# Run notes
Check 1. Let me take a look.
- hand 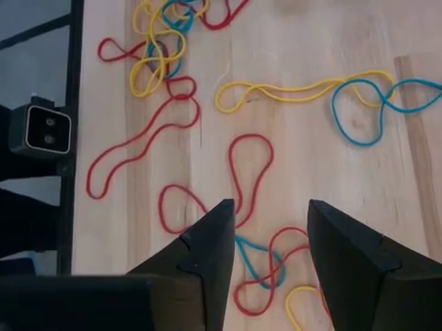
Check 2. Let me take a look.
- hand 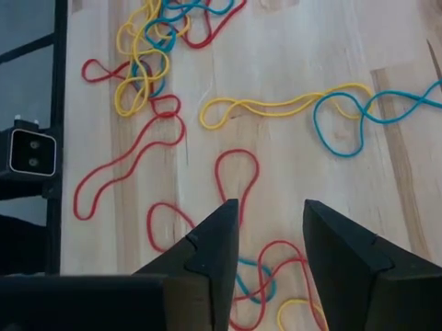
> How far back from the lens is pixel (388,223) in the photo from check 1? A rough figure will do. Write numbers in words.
Eight inches
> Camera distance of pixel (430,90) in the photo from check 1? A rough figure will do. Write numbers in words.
Eight inches
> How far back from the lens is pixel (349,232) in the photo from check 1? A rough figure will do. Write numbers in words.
Three inches
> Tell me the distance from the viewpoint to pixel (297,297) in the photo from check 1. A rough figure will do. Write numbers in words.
Nine inches
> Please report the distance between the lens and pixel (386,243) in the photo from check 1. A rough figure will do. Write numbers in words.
Three inches
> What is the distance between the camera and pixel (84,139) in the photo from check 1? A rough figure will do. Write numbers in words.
Thirteen inches
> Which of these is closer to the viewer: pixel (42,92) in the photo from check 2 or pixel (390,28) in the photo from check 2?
Pixel (390,28) in the photo from check 2
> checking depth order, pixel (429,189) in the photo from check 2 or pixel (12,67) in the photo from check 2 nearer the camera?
Pixel (429,189) in the photo from check 2
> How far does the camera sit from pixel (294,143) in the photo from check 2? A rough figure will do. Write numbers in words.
Nine inches
